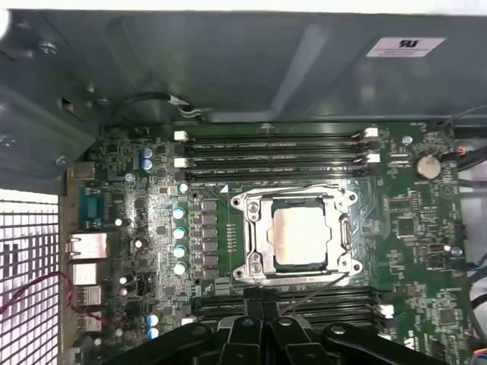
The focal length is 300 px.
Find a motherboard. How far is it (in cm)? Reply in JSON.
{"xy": [200, 213], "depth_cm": 23.7}
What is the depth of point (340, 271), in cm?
23.8
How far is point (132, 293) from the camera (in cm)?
22.8
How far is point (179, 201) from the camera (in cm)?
23.7
